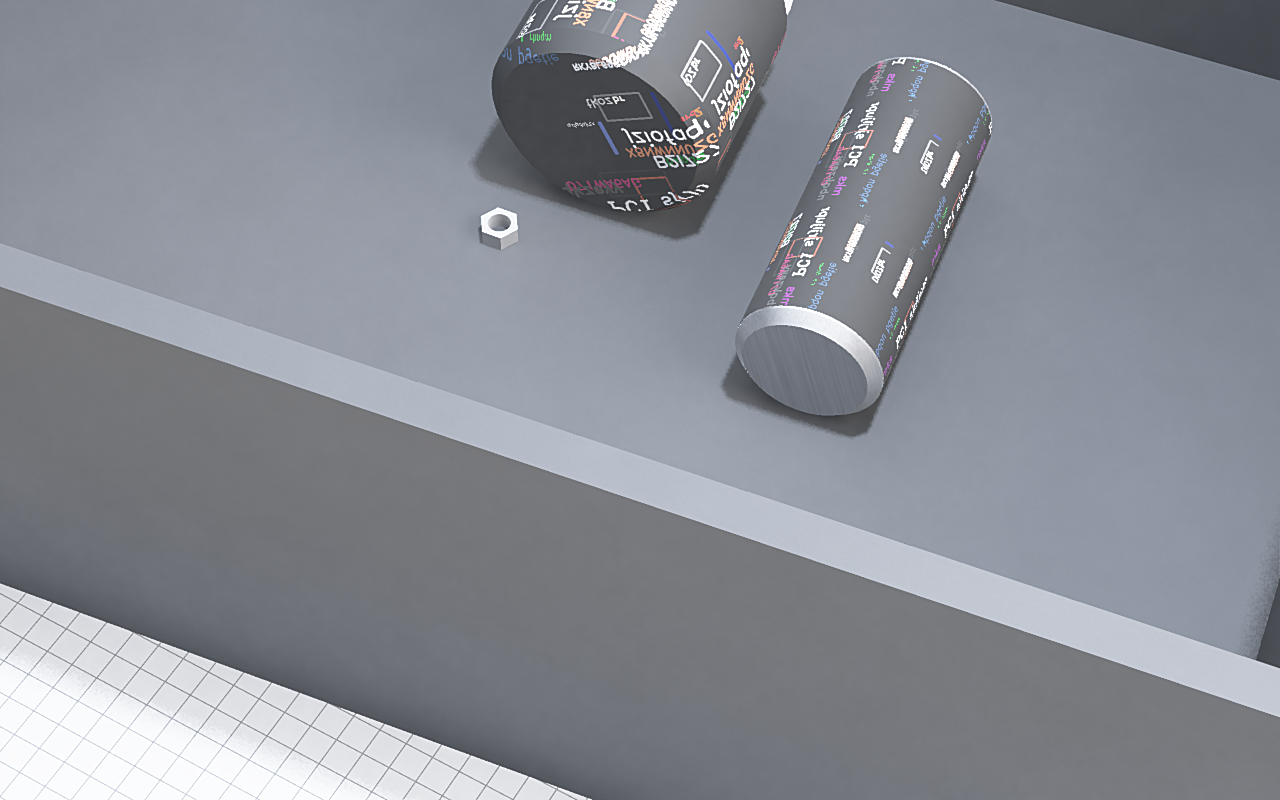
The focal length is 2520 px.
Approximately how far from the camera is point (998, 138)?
954 millimetres

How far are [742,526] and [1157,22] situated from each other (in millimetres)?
415

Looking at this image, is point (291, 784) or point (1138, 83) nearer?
point (291, 784)

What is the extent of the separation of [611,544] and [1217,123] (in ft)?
1.302

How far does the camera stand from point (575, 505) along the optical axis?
661 millimetres

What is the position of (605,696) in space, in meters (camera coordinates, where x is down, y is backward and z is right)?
(0.086, -0.733, -0.010)

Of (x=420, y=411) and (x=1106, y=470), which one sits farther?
(x=1106, y=470)

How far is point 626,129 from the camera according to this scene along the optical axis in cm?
88.5

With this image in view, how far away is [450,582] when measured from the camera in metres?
0.717

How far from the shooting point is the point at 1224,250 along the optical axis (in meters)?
0.922

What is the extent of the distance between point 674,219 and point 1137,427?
0.606 feet

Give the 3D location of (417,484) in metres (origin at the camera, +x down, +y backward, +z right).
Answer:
(0.023, -0.683, -0.060)

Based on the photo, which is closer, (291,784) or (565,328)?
(291,784)

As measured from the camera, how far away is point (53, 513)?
30.64 inches

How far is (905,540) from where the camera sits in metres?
0.843

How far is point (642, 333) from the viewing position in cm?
89.5

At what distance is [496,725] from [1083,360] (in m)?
0.259
